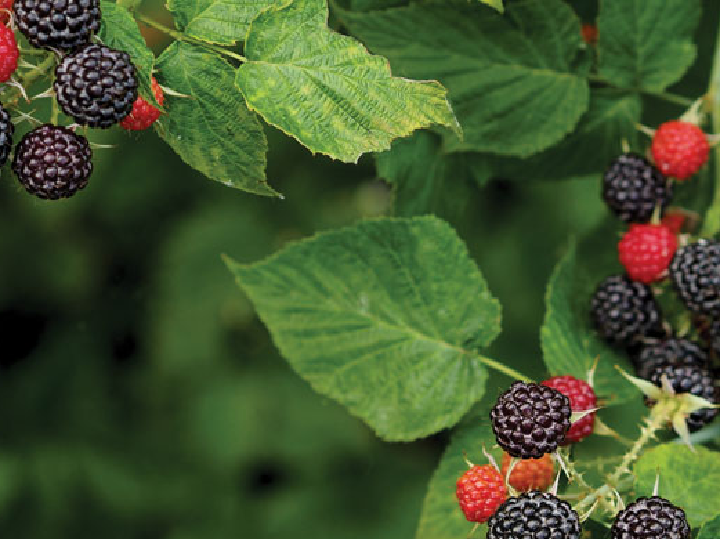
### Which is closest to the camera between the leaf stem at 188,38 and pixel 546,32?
That's the leaf stem at 188,38.

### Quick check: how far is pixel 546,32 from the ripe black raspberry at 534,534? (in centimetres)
Just about 10.6 centimeters.

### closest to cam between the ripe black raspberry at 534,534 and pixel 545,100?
Should be the ripe black raspberry at 534,534.

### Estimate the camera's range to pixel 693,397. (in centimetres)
Maybe 24.8 centimeters.

